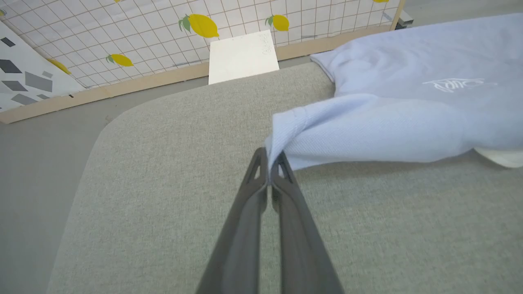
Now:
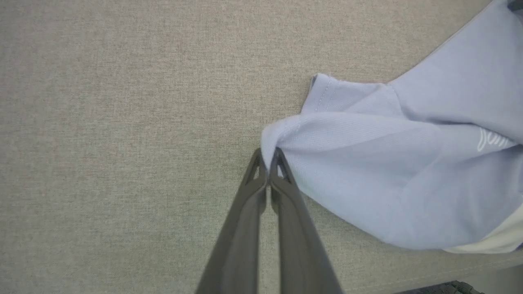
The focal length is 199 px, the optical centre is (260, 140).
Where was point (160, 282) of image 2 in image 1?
out of view
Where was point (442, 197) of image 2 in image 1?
out of view
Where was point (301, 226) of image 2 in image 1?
on the gripper
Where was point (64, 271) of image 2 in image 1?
out of view
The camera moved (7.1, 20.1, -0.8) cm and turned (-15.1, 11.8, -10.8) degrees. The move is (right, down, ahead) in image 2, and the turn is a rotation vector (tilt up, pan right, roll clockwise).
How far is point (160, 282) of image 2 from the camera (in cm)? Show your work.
Same point in image 1: out of view, so can't triangulate
Depth: about 14.1 cm
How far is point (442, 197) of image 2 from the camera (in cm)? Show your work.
Same point in image 1: out of view, so can't triangulate
Depth: about 16.0 cm
